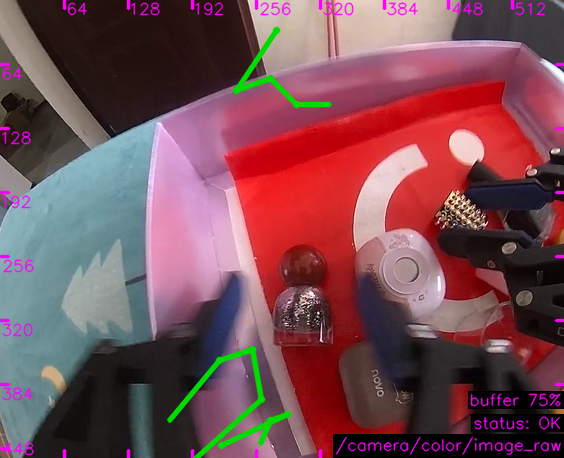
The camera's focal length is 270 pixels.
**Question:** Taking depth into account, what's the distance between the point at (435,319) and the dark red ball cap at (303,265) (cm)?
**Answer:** Around 8.2 cm.

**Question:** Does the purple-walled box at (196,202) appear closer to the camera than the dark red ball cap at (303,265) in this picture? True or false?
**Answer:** false

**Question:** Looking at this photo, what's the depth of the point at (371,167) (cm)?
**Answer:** 17.1 cm, roughly.

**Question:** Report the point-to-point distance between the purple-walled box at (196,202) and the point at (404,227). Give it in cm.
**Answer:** Close to 13.1 cm.

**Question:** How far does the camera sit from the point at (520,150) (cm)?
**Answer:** Depth: 15.0 cm.

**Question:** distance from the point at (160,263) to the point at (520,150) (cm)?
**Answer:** About 26.3 cm, straight-line.

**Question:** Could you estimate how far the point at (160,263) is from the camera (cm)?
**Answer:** Depth: 10.6 cm.

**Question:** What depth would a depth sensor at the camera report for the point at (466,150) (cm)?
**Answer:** Depth: 16.2 cm.

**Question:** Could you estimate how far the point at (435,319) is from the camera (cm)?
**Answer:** 12.8 cm from the camera.

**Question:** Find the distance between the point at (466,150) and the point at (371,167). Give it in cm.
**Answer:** The distance is about 8.0 cm.

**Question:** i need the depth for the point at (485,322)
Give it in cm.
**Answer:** The depth is 11.8 cm.

